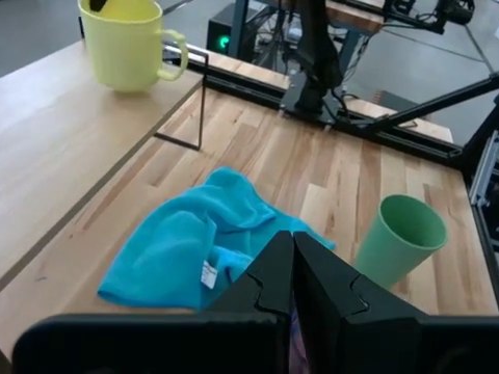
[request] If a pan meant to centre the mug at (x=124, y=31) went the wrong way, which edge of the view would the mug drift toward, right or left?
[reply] Left.
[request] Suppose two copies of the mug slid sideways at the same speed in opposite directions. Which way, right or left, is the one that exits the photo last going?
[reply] Right.
